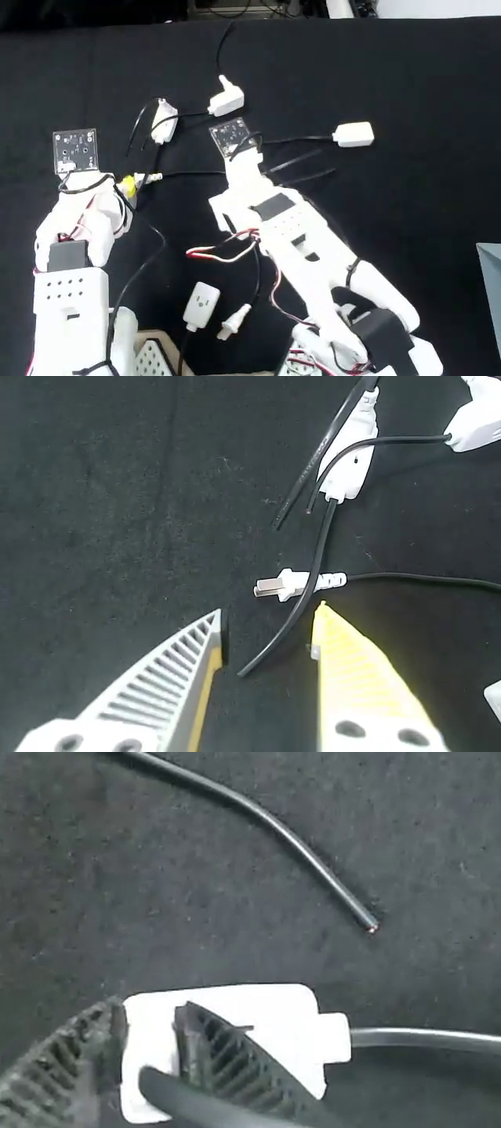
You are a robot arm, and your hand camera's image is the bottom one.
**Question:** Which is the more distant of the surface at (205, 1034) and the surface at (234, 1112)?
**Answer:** The surface at (205, 1034)

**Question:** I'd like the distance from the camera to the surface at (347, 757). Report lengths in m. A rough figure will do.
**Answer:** 0.16 meters

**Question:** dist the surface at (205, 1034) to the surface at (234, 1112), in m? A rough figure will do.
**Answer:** 0.03 meters

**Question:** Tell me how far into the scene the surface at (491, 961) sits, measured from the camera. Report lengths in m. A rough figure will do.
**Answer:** 0.16 meters

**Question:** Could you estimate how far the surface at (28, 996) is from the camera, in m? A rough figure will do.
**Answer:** 0.16 meters

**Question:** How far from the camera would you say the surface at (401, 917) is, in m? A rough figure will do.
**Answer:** 0.16 meters

